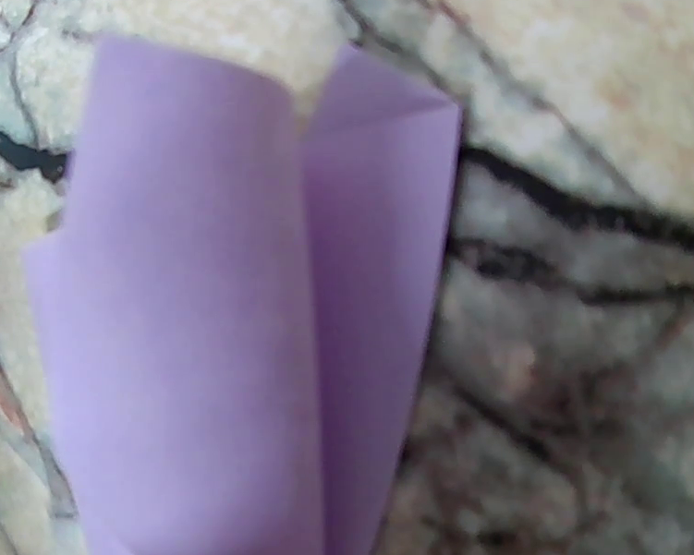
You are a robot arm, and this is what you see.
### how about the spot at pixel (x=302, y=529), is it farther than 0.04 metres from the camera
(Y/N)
Y

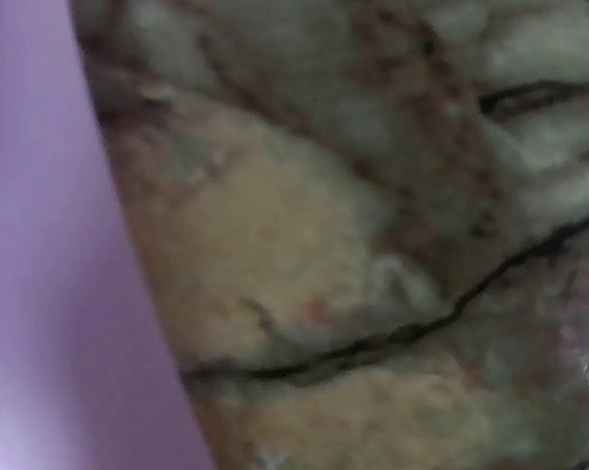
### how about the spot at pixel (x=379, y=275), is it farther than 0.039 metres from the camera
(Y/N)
Y

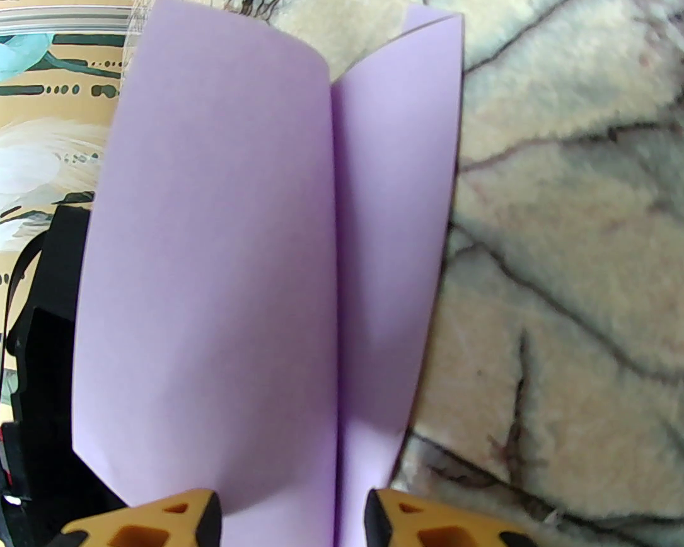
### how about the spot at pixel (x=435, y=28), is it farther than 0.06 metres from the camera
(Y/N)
Y

